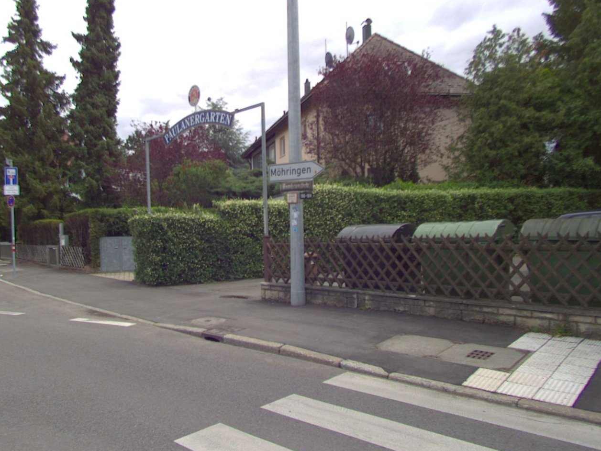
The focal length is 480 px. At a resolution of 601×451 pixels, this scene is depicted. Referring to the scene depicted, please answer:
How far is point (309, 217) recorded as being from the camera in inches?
554

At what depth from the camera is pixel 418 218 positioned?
15.6 m

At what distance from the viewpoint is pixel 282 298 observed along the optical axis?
31.0ft

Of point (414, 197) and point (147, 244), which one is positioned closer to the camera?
point (147, 244)

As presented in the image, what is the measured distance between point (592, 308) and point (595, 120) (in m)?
14.2

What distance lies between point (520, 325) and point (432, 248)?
1612 mm

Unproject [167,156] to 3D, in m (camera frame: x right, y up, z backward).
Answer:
(-5.86, 2.98, -20.55)

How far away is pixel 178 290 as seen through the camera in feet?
39.0

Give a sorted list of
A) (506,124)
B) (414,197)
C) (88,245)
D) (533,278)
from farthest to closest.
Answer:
(506,124), (88,245), (414,197), (533,278)

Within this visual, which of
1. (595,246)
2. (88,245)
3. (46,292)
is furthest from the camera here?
(88,245)

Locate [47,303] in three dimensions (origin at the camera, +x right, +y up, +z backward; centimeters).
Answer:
(-600, -180, -1056)

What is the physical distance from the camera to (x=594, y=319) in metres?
6.31

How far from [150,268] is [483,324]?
865cm

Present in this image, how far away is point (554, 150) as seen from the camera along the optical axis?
18182 millimetres

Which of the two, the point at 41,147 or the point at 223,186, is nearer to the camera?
the point at 223,186

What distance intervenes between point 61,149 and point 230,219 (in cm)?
1438

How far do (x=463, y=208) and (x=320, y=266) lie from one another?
8679 millimetres

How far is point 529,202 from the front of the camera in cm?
1712

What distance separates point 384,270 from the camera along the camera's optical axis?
8.16 meters

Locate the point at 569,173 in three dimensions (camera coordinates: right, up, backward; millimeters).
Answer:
(9389, 1762, -18594)

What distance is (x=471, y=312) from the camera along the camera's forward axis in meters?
7.20

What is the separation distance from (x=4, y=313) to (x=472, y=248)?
8.83 meters

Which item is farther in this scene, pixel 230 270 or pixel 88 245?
pixel 88 245
